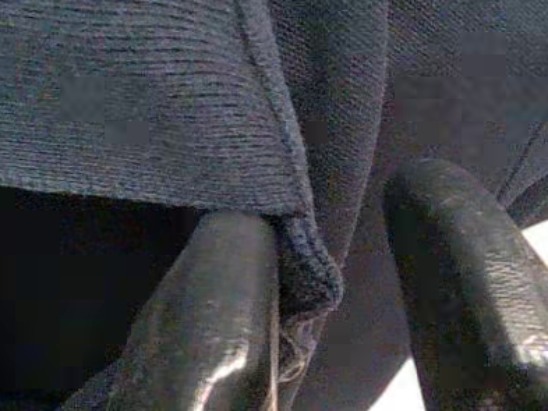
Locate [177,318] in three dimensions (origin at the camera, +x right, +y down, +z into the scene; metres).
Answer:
(-0.011, 0.013, 0.063)

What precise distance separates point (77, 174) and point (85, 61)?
0.062 feet

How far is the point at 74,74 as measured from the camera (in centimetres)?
7.9

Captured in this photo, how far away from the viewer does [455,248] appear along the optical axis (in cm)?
6.7

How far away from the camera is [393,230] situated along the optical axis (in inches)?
3.66

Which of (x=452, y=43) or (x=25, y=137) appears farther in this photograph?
(x=452, y=43)

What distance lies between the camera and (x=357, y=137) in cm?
10.1

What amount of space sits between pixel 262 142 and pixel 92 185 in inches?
1.11

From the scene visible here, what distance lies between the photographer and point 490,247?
0.065 metres

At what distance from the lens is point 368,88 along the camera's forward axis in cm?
9.8

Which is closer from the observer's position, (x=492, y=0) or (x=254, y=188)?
(x=254, y=188)

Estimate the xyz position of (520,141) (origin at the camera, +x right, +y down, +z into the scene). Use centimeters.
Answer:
(7.4, -1.9, 16.6)

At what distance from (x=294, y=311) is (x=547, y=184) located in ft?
0.464

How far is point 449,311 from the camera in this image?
0.214 ft

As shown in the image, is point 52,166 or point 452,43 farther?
point 452,43

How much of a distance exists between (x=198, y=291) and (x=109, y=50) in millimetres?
35

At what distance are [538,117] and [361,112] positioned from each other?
0.286ft

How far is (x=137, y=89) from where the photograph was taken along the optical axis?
8.0 centimetres

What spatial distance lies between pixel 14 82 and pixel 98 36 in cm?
1.5

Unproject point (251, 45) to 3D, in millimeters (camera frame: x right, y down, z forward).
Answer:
(-3, -23, 81)

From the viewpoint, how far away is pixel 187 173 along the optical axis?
0.286 feet
